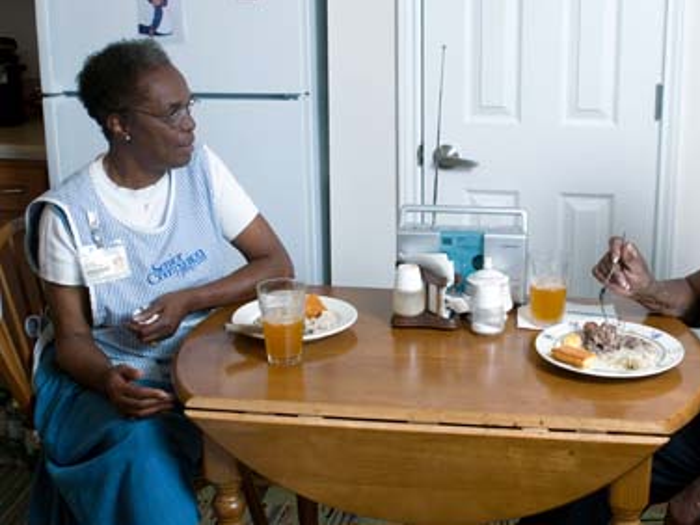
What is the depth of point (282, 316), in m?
1.59
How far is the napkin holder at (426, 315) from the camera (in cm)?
177.2
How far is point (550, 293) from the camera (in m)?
1.77
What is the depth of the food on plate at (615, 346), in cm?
163.5
